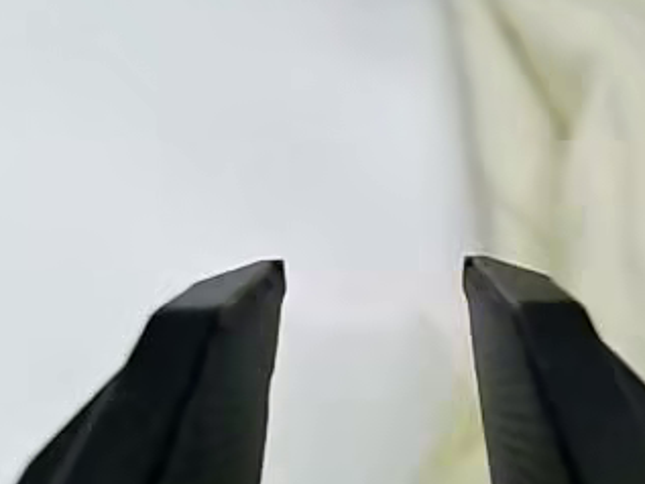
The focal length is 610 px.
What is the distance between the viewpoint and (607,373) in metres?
0.061

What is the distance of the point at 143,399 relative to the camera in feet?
0.215

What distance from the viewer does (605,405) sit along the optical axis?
0.058m

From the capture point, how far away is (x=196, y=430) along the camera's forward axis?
65 mm

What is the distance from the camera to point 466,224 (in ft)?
0.555

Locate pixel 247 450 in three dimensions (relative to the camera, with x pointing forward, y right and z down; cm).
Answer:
(8.0, -0.9, 2.7)

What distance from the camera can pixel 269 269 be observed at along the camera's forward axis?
94 mm

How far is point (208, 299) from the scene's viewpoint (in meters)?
0.079

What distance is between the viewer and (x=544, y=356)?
2.49 inches

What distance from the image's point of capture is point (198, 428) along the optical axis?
66mm
